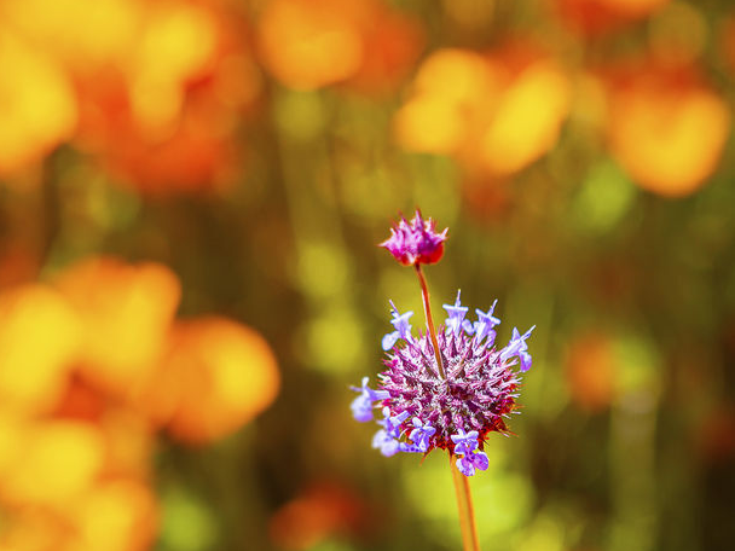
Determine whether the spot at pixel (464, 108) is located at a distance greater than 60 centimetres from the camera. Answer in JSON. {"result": false}
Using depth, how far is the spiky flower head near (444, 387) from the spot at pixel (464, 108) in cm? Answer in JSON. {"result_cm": 20.6}
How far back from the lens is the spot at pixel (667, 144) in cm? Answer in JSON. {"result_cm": 42.0}
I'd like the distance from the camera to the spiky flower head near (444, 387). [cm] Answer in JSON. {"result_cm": 21.8}
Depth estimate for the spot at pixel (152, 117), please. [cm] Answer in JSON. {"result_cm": 43.3}
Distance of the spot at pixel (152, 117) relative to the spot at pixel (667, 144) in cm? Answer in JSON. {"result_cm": 13.2}
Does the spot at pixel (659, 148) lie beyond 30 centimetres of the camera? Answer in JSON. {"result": true}
